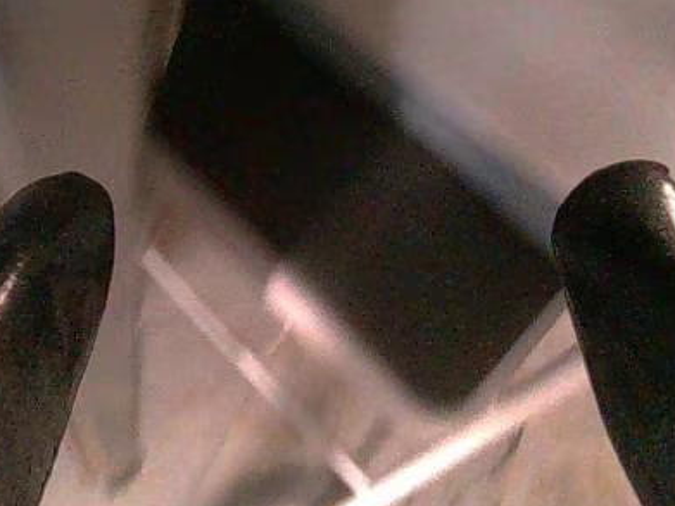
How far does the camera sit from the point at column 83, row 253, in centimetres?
It's about 8.6cm away.
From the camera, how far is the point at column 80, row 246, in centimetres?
Close to 8.5cm.
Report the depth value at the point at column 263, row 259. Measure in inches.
Depth: 17.0in.
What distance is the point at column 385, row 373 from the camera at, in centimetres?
The camera is 42.6cm from the point at column 385, row 373.
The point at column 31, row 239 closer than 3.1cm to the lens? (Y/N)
N
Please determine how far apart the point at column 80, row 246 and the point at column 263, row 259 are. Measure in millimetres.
Around 347mm, point to point.
